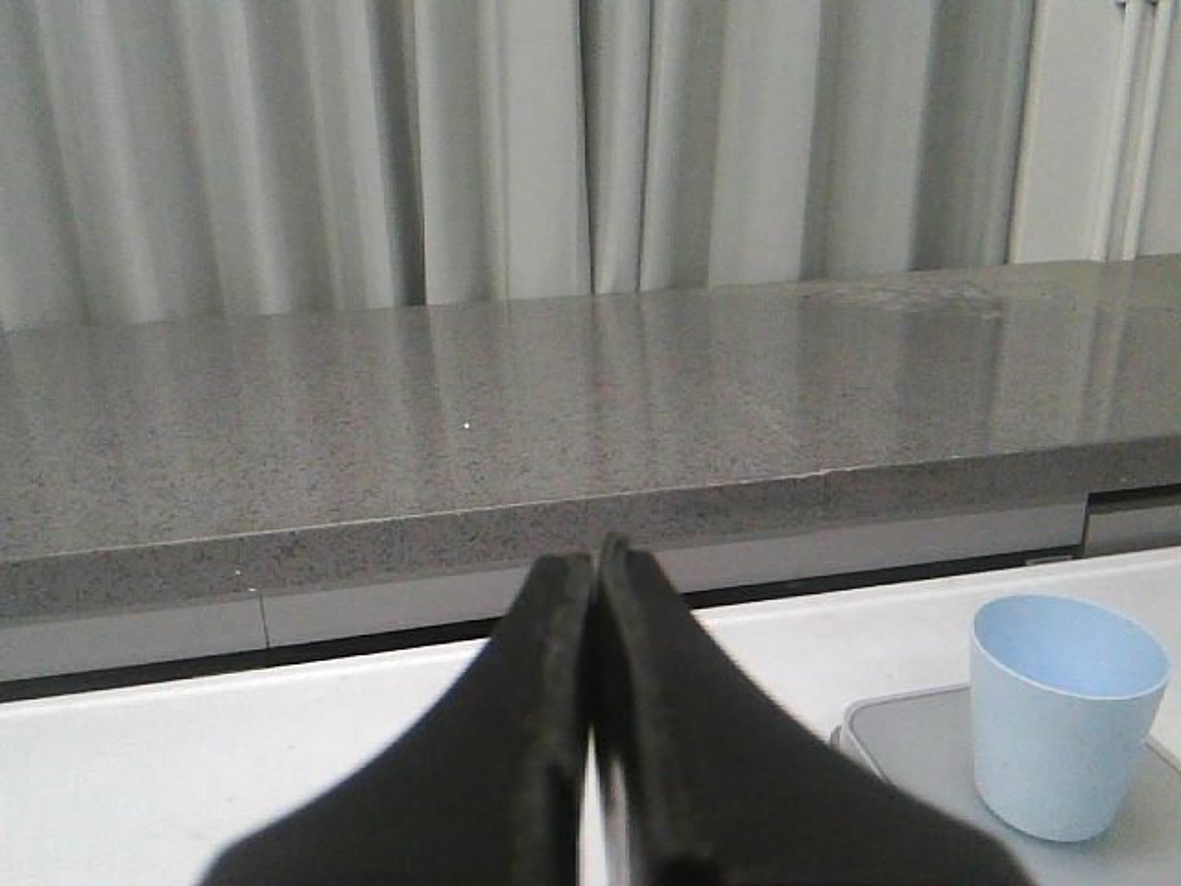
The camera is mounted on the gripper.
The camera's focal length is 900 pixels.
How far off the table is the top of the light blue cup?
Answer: 12.3 cm
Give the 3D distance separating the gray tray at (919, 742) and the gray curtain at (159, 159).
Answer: 100.8 cm
